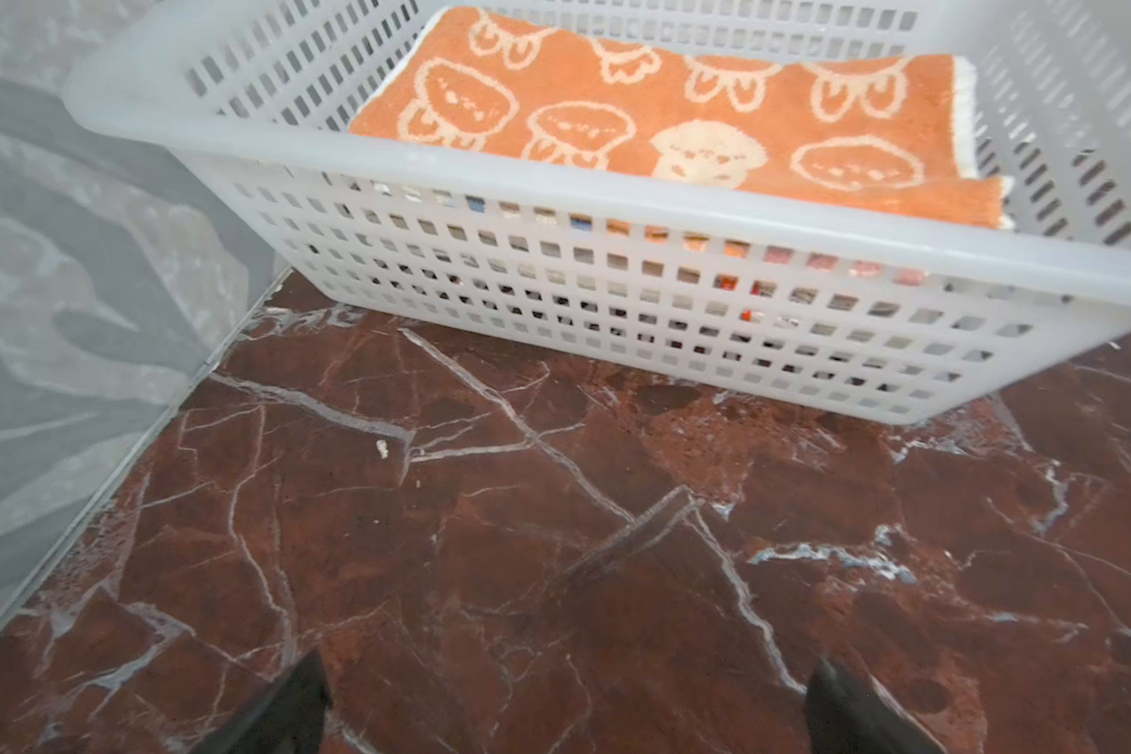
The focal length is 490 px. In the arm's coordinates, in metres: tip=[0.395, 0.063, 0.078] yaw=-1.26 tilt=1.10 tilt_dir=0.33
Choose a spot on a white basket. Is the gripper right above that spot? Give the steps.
White basket: pixel (1124, 83)
Where the gripper would land: (566, 733)
Offset right in the image ≈ 0.184 m
Offset up in the image ≈ 0.157 m
Image right, in the arm's axes = (cos(yaw), sin(yaw)) = (cos(-1.26), sin(-1.26)) = (0.306, -0.952)
Image up, in the arm's axes = (-sin(yaw), cos(yaw)) = (0.952, 0.306)
Move = offset right * image right + offset up * image up = 0.184 * (0.306, -0.952) + 0.157 * (0.952, 0.306) = (0.206, -0.127) m
New position = tip + move = (0.395, 0.063) + (0.206, -0.127) = (0.601, -0.064) m
Length of the move = sqrt(0.206^2 + (-0.127)^2) = 0.242 m
Lined up (within 0.02 m)? 0.242 >= 0.02, so no
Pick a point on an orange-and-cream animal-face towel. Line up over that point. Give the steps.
Orange-and-cream animal-face towel: pixel (855, 132)
Where the gripper would land: (566, 733)
Offset right in the image ≈ 0.130 m
Offset up in the image ≈ 0.203 m
Image right, in the arm's axes = (cos(yaw), sin(yaw)) = (cos(-1.26), sin(-1.26)) = (0.306, -0.952)
Image up, in the arm's axes = (-sin(yaw), cos(yaw)) = (0.952, 0.306)
Move = offset right * image right + offset up * image up = 0.130 * (0.306, -0.952) + 0.203 * (0.952, 0.306) = (0.233, -0.062) m
New position = tip + move = (0.395, 0.063) + (0.233, -0.062) = (0.628, 0.001) m
Length of the move = sqrt(0.233^2 + (-0.062)^2) = 0.241 m
Already lined up (within 0.02 m)? 0.241 >= 0.02, so no
